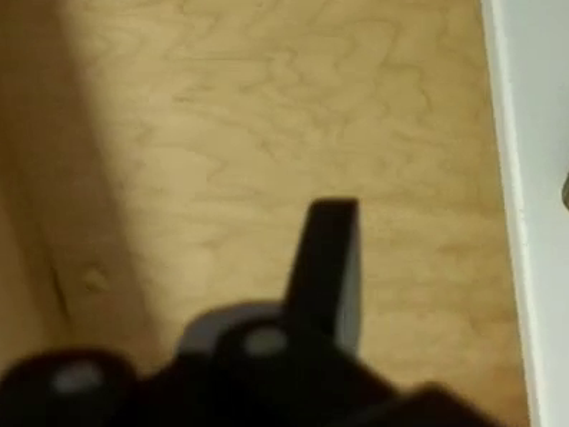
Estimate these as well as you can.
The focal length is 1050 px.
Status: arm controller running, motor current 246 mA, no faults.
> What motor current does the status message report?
The reported motor current is 246 mA.
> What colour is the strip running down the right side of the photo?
White or very pale grey
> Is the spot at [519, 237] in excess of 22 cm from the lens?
yep
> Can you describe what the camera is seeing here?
The camera looks at a flat, light wooden surface with a visible grain, with a shadow along its left side. Dark, blurry gripper parts fill the bottom of the view. A pale strip runs down the right side, and a small part of a dark object shows at the right edge.
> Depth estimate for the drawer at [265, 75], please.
The depth is 51.7 cm.
